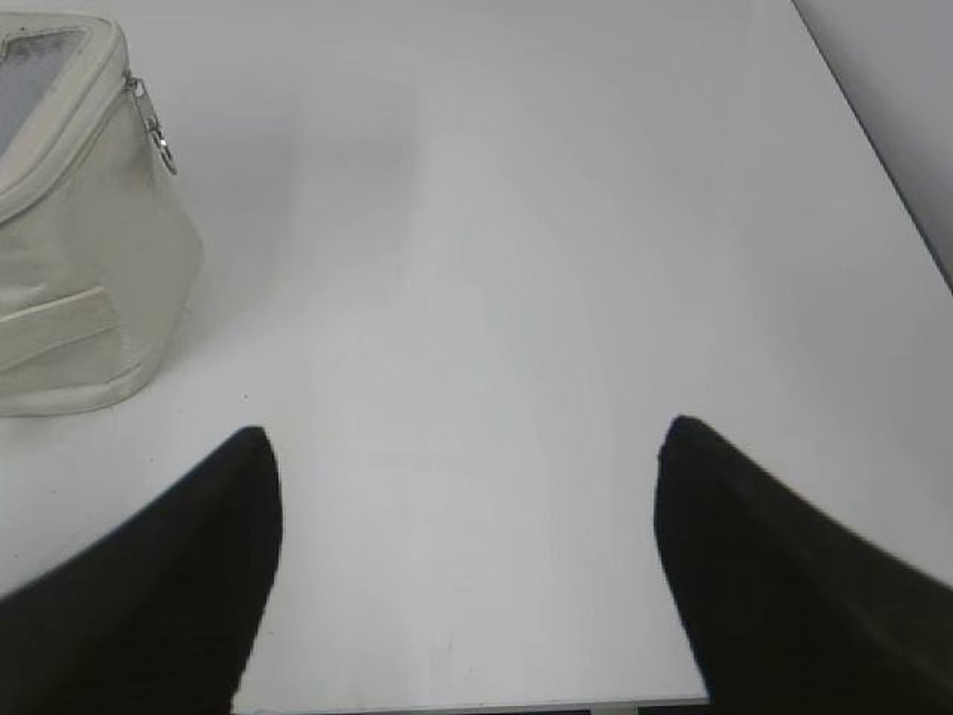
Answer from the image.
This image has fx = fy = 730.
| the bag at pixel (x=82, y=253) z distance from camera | 29 cm |
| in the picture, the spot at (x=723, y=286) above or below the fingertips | above |
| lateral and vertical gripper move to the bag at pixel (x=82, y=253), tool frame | 15 cm to the left; 2 cm down |
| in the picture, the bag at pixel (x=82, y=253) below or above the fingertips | above |
